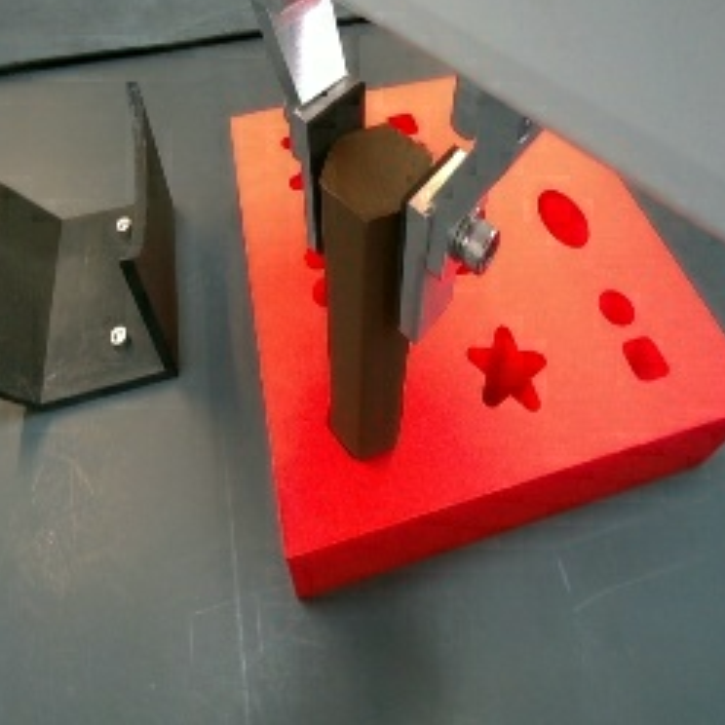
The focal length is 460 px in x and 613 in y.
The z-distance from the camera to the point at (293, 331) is 22.7 centimetres.
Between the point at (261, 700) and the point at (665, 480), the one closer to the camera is the point at (261, 700).
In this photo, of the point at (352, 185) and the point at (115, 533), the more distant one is the point at (115, 533).
